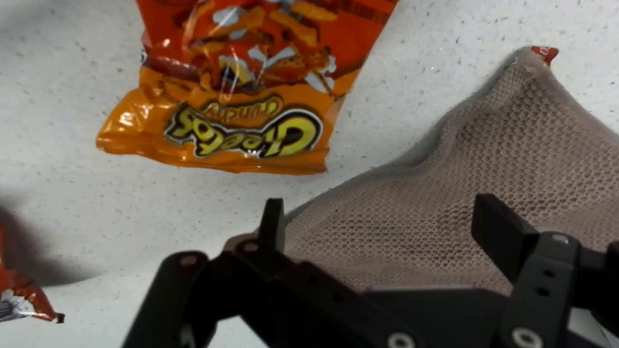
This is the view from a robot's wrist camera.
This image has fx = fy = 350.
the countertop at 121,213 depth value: 0.250 metres
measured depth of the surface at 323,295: 0.083 metres
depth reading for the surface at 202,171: 0.233 metres
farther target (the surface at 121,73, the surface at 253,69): the surface at 121,73
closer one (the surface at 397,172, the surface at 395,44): the surface at 395,44
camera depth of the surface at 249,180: 0.243 metres
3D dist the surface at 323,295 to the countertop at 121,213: 0.217 metres
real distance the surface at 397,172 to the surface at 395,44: 0.091 metres
